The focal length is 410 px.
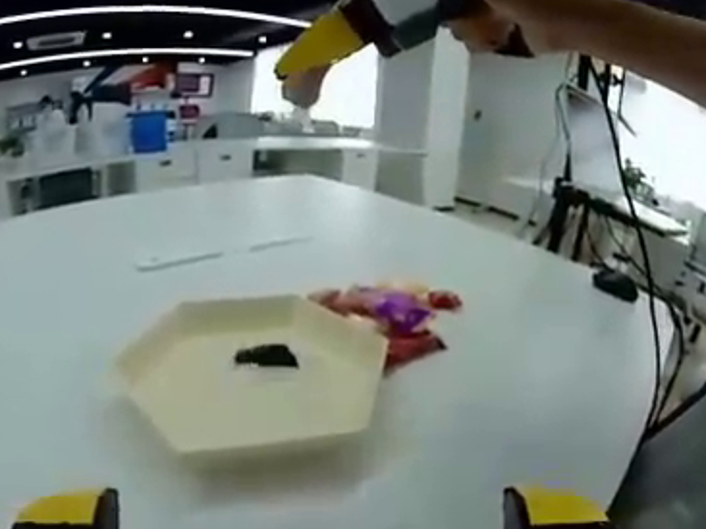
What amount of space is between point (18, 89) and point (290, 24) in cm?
425.0

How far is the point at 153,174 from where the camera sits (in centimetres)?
210.9

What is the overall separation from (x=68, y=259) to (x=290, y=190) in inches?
25.79

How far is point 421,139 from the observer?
4.093m

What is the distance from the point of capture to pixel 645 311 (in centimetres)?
56.2

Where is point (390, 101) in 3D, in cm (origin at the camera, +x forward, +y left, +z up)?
(427.0, -44.2, 180.7)

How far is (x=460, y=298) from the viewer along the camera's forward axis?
0.497 m

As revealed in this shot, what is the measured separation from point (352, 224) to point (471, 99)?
4665 mm

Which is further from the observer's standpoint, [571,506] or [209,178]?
[209,178]

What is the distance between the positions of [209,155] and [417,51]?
2.741m

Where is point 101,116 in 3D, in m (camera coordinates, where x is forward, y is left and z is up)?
(1.936, 1.414, 0.911)

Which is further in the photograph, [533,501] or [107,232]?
[107,232]

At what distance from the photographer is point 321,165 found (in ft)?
10.268

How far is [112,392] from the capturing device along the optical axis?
0.883ft

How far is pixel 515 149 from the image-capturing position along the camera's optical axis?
4.427 m

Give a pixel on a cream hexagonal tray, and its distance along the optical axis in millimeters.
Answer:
(184, 396), 274 millimeters

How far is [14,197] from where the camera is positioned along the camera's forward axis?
1.745 meters

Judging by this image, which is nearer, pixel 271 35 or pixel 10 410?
pixel 10 410
